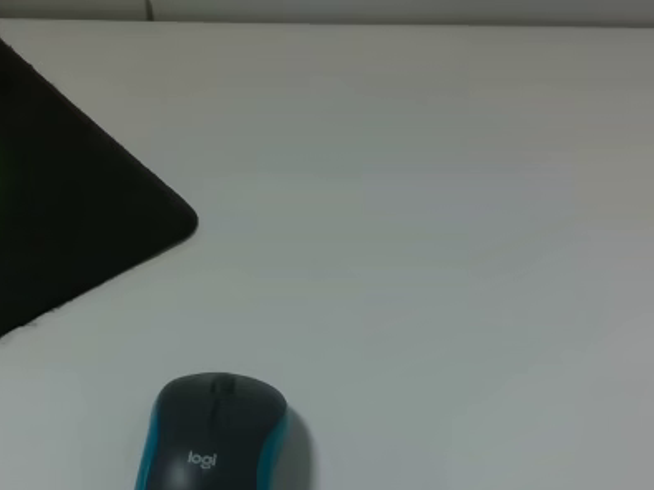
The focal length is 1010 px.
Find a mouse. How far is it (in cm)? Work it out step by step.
Position in the image: (217, 422)
Edges: (142, 458), (270, 484)
Size in the image = √((270 - 142)² + (484 - 458)²) = 131 px
True size ≈ 5.2 cm
Depth = focal length × true size / size in the image = 1010 × 5.2 / 131 = 40.1 cm
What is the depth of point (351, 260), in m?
0.517
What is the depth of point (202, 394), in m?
0.417
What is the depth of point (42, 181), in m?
0.551
